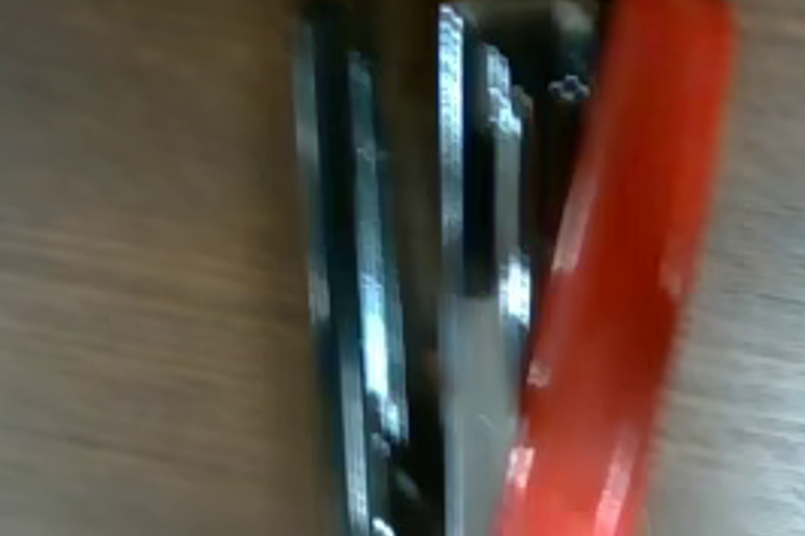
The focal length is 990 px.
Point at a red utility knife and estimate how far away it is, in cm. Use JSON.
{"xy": [646, 171], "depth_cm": 9.0}
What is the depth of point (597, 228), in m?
0.092
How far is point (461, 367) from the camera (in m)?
0.105
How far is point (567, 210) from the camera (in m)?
0.094
